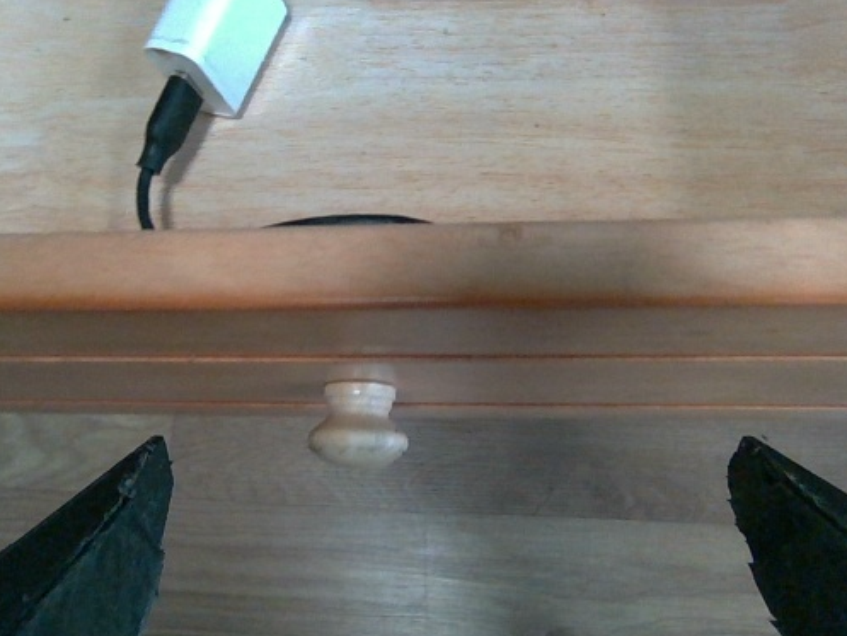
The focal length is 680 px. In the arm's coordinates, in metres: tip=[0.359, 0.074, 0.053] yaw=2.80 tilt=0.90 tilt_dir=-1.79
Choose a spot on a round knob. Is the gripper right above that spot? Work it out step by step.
Round knob: pixel (358, 422)
Where the gripper would land: (472, 539)
Error right in the image ≈ -0.022 m
Error up in the image ≈ 0.016 m
Image right, in the arm's axes = (cos(yaw), sin(yaw)) = (cos(2.80), sin(2.80)) = (-0.942, 0.335)
Image up, in the arm's axes = (-sin(yaw), cos(yaw)) = (-0.335, -0.942)
Move = error right × image right + error up × image up = -0.022 × (-0.942, 0.335) + 0.016 × (-0.335, -0.942) = (0.015, -0.022) m
New position = tip + move = (0.359, 0.074) + (0.015, -0.022) = (0.374, 0.052) m
Length of the move = √(0.015² + (-0.022)²) = 0.027 m
Lined up (within 0.02 m)? 0.027 ≥ 0.02, so no
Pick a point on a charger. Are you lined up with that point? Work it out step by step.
Charger: pixel (218, 23)
Where the gripper would land: (472, 539)
Error right in the image ≈ -0.071 m
Error up in the image ≈ 0.143 m
Image right, in the arm's axes = (cos(yaw), sin(yaw)) = (cos(2.80), sin(2.80)) = (-0.942, 0.335)
Image up, in the arm's axes = (-sin(yaw), cos(yaw)) = (-0.335, -0.942)
Move = error right × image right + error up × image up = -0.071 × (-0.942, 0.335) + 0.143 × (-0.335, -0.942) = (0.019, -0.158) m
New position = tip + move = (0.359, 0.074) + (0.019, -0.158) = (0.378, -0.084) m
Length of the move = √(0.019² + (-0.158)²) = 0.159 m
Lined up (within 0.02 m)? 0.159 ≥ 0.02, so no
